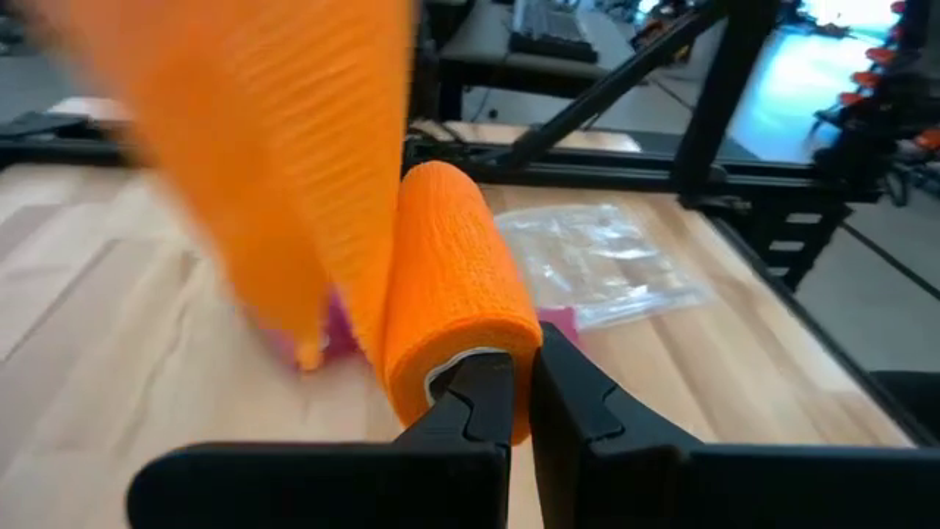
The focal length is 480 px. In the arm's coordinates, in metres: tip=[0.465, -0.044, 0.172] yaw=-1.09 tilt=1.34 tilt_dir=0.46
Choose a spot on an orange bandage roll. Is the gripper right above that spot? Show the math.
Orange bandage roll: pixel (461, 310)
Spot straight below the gripper: (517, 351)
Offset right in the image: about -0.014 m
Offset up in the image: about -0.007 m, after correcting for the viewing angle (in raw pixels, the point is above the landing spot)
Image right, in the arm's axes = (cos(yaw), sin(yaw)) = (cos(-1.09), sin(-1.09)) = (0.462, -0.887)
Image up, in the arm's axes = (-sin(yaw), cos(yaw)) = (0.887, 0.462)
Move = offset right * image right + offset up * image up = -0.014 * (0.462, -0.887) + (-0.007) * (0.887, 0.462) = (-0.013, 0.009) m
New position = tip + move = (0.465, -0.044) + (-0.013, 0.009) = (0.452, -0.035) m
Length of the move = sqrt((-0.013)^2 + 0.009^2) = 0.016 m
Lined up (within 0.02 m)? 0.016 < 0.02, so yes
